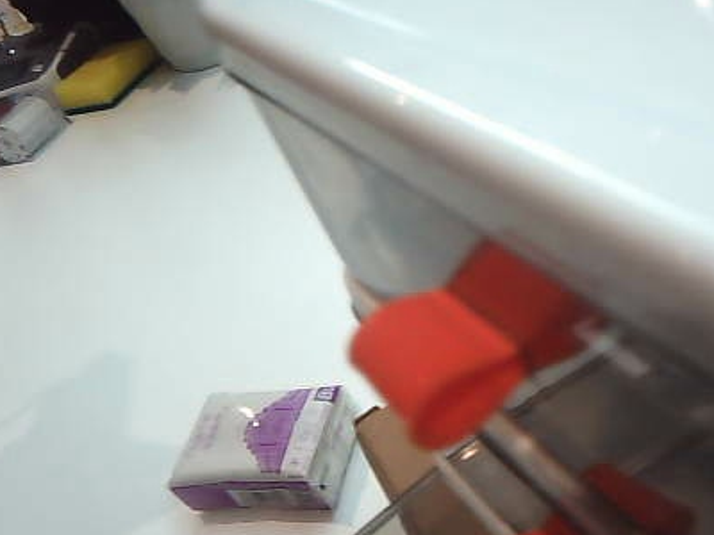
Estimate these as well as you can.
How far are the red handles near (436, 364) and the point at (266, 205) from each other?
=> approx. 529 mm
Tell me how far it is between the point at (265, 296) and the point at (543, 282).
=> approx. 448 mm
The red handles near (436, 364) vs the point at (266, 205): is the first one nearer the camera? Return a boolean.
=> true
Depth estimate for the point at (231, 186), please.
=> approx. 650 mm
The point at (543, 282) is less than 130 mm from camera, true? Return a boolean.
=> true
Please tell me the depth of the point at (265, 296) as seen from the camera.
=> approx. 511 mm
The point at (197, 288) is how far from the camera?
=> approx. 549 mm
